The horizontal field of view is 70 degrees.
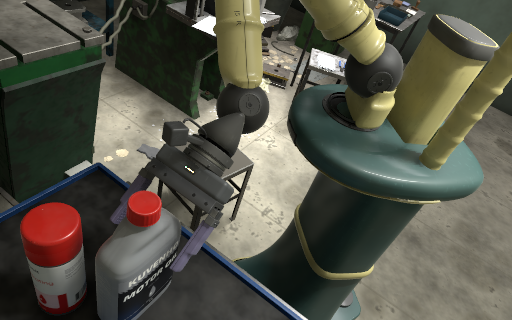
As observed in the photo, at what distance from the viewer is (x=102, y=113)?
2340mm

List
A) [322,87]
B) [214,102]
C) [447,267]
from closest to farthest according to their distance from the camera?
[322,87], [447,267], [214,102]

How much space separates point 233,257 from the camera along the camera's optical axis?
5.926 ft

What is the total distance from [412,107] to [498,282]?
190.0 centimetres

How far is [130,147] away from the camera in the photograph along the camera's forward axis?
7.156ft

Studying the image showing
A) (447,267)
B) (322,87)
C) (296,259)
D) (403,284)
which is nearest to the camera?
(322,87)

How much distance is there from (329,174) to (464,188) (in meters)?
0.286

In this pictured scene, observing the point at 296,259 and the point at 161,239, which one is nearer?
the point at 161,239

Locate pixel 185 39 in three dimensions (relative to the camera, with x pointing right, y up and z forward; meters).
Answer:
(-0.429, 0.734, 2.246)

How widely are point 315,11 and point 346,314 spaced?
1.217 meters

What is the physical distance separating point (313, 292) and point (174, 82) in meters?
1.776

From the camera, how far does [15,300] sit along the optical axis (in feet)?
1.734

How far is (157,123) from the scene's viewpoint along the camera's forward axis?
2.406 meters

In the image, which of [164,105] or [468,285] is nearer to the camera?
[468,285]

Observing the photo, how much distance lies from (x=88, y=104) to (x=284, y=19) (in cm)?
331.7

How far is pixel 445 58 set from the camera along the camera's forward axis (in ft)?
2.370

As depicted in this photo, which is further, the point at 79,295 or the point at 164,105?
the point at 164,105

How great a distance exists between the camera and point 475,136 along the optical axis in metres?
3.444

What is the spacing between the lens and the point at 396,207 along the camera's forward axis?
2.906 ft

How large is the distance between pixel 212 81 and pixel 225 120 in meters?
2.310

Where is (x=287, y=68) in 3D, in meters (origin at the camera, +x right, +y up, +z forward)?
(0.297, 0.862, 3.477)

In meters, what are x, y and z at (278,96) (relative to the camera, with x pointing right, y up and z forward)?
(0.187, 0.526, 3.058)

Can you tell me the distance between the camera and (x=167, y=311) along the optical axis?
1.877ft
